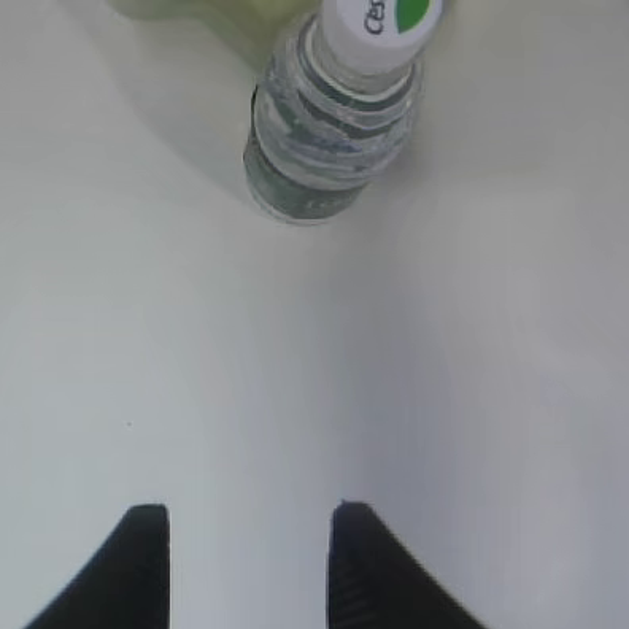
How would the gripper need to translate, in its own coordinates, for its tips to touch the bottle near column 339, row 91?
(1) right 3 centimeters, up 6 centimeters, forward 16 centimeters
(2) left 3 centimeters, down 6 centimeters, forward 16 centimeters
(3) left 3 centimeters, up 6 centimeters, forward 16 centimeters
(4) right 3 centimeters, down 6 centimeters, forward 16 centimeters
(1)
